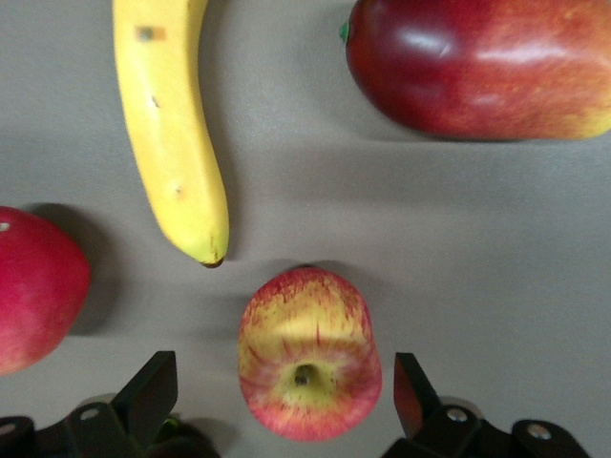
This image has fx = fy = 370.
Question: depth from camera for the round red fruit @ (34, 287)
1: 16.0 cm
2: 25.8 cm
Answer: 1

Question: How far back from the lens is the apple @ (308, 352)?
1: 15.0 cm
2: 24.5 cm
Answer: 1

Question: Q: distance between the apple @ (308, 352) and the round red fruit @ (34, 287)?
1: 12.3 cm
2: 5.8 cm
3: 26.2 cm
4: 56.1 cm
Answer: 1

Question: Find the depth of the point at (297, 364).
1: 7.9 cm
2: 15.4 cm
Answer: 2

